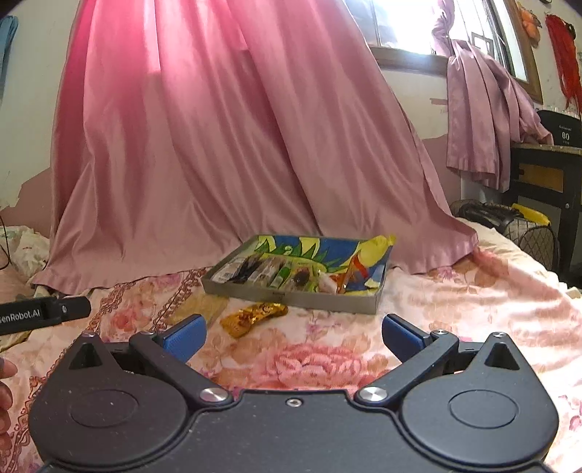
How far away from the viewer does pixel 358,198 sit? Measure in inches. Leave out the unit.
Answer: 26.1
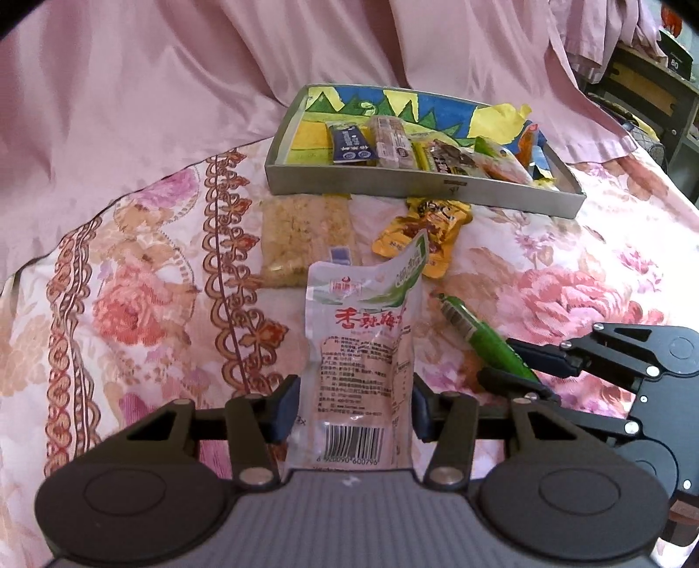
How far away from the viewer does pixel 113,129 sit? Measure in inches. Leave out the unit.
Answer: 12.2
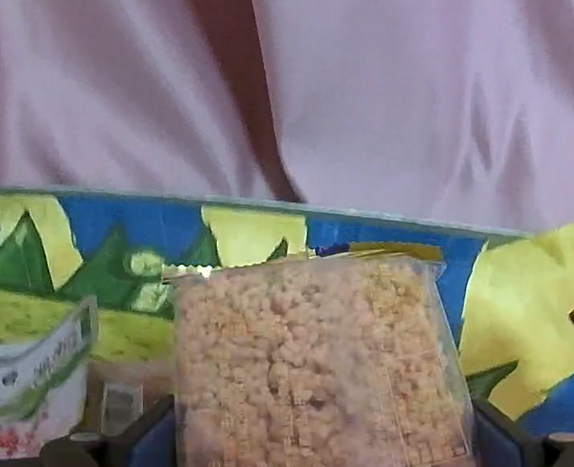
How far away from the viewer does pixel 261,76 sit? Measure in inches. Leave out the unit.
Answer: 12.6
